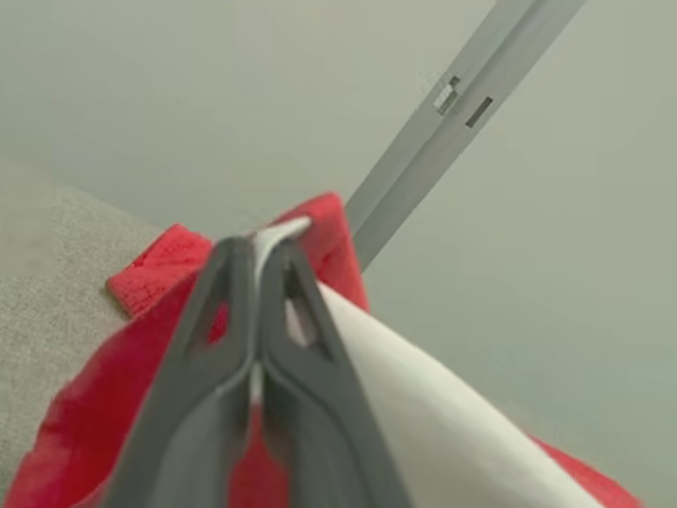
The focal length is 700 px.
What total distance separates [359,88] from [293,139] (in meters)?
0.078

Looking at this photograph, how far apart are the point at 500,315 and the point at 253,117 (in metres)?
0.367

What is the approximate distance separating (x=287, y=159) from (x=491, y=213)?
0.226m

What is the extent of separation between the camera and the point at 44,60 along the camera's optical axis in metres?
0.576

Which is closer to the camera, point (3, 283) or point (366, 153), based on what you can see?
point (3, 283)

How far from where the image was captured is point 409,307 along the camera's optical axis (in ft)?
2.609

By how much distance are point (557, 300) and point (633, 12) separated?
31.5cm

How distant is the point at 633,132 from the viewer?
0.711 meters

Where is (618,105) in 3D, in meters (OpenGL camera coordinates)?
(0.264, 0.142, -0.693)

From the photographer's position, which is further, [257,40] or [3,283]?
[257,40]

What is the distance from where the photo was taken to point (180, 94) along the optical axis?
618 mm

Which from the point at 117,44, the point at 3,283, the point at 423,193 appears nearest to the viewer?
the point at 3,283

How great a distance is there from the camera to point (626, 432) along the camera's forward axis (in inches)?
35.83

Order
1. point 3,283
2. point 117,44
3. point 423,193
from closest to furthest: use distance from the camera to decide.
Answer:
point 3,283, point 117,44, point 423,193

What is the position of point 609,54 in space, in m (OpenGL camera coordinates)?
(0.247, 0.184, -0.665)

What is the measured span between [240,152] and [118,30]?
16.1 centimetres

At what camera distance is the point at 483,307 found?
805 millimetres

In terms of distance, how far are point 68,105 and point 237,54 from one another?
0.534 ft

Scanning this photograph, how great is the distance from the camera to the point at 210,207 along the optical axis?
26.96 inches

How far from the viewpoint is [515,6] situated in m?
0.620

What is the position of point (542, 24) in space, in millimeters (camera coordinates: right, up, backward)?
(180, 203, -633)

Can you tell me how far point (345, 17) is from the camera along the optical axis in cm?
60.7
